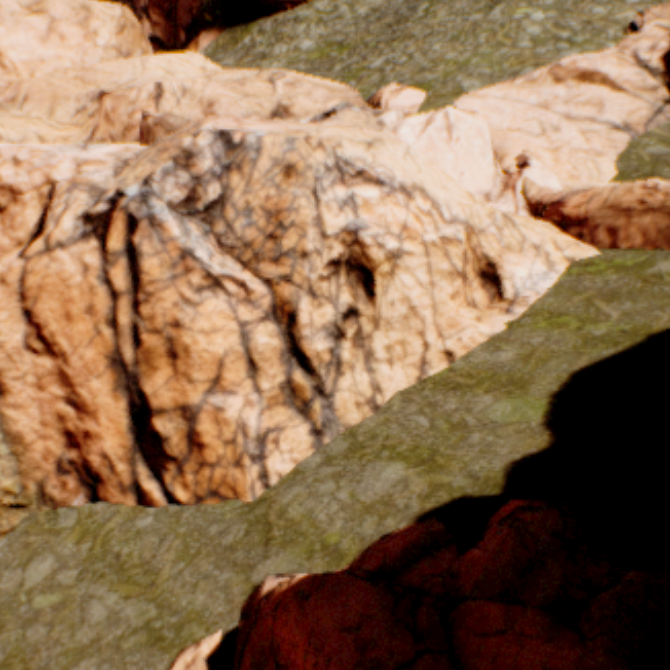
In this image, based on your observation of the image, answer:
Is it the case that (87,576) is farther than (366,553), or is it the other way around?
(87,576)

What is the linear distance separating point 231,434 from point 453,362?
6.31 metres

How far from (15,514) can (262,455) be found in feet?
24.8

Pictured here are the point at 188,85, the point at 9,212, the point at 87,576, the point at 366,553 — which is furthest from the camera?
the point at 188,85

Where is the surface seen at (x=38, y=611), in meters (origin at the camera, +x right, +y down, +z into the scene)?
(-6.88, 6.42, 14.39)

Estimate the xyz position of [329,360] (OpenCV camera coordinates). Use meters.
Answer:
(-0.15, 0.71, 16.40)

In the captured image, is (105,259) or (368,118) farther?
(368,118)

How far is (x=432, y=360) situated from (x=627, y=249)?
738 centimetres

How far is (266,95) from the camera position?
3304 centimetres

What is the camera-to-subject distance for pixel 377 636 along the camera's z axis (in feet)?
31.4

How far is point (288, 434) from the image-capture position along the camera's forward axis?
1612 centimetres

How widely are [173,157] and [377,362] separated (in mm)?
7591

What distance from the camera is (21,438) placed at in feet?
57.7

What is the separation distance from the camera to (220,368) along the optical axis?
16.0 meters

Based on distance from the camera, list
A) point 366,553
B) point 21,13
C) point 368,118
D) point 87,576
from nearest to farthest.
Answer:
1. point 366,553
2. point 87,576
3. point 368,118
4. point 21,13

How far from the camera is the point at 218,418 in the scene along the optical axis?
15.9 m

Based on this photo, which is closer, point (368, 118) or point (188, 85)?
point (368, 118)

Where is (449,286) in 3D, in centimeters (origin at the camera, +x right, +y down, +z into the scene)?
(304, -120, 1801)

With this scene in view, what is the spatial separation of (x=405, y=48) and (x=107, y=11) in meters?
21.5

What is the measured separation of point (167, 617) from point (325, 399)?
6416 millimetres

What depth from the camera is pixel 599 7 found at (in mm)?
36617

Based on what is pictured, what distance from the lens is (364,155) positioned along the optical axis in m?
17.8

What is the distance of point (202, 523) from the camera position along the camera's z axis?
15.3 m
